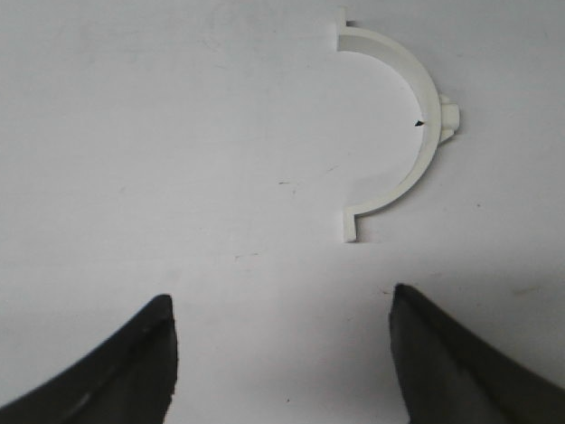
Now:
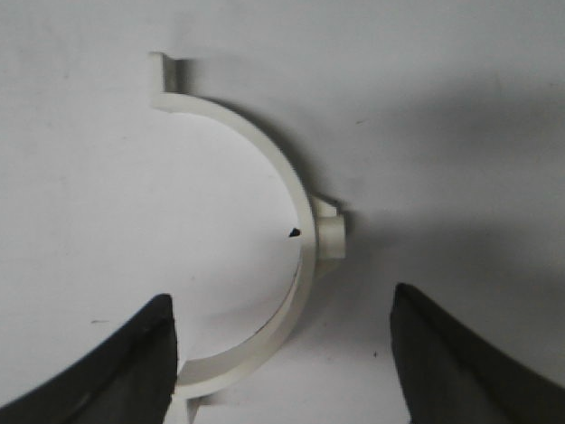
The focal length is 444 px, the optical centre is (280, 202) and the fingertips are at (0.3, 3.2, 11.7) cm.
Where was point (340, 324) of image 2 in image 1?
[451, 184]
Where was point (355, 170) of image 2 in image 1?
[460, 83]
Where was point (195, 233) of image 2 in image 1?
[351, 125]
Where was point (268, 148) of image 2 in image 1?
[409, 60]
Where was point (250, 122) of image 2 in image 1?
[400, 44]
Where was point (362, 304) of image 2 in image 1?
[467, 170]
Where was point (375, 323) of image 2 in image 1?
[477, 182]
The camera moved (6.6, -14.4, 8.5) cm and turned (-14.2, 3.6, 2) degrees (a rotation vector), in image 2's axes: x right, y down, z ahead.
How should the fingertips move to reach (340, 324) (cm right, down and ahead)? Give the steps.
Match in image 1: (451, 184)
Lens distortion: small
Corrected for the turn = (451, 184) rotated by (14.2, -3.6, -2) degrees = (423, 66)
Parallax in y = 66 - 324 = -258 px
Pixels from centre = 66 - 202 = -136 px
Depth = (focal length × move down - pixels from centre × move ahead) / parallax = (444 × (-14.4) - (-136) × 8.5) / (-258) = (-6393.6 - (-1156)) / (-258) = -5237.6 / (-258) = 20.3 cm
Right of the camera = (x - centre x) × depth / focal length = (340 - 280) × 20.3 / 444 = 2.7 cm
Down from the camera = (y - centre y) × depth / focal length = (324 - 202) × 20.3 / 444 = 5.6 cm
Offset = (right, down, depth) - fingertips = (2.7, 5.6, 20.3) - (0.3, 3.2, 11.7) = (2.4, 2.4, 8.6) cm
Between the fingers? no
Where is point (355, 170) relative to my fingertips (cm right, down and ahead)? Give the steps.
Match in image 1: (460, 83)
Lens distortion: small
Corrected for the turn = (460, 83) rotated by (14.2, -3.6, -2) degrees = (439, -48)
Parallax in y = -48 - 170 = -218 px
Pixels from centre = -48 - 202 = -250 px
Depth = (focal length × move down - pixels from centre × move ahead) / parallax = (444 × (-14.4) - (-250) × 8.5) / (-218) = (-6393.6 - (-2125)) / (-218) = -4268.6 / (-218) = 19.6 cm
Right of the camera = (x - centre x) × depth / focal length = (355 - 280) × 19.6 / 444 = 3.3 cm
Down from the camera = (y - centre y) × depth / focal length = (170 - 202) × 19.6 / 444 = -1.4 cm
Offset = (right, down, depth) - fingertips = (3.3, -1.4, 19.6) - (0.3, 3.2, 11.7) = (3.0, -4.6, 7.9) cm
Between the fingers? no
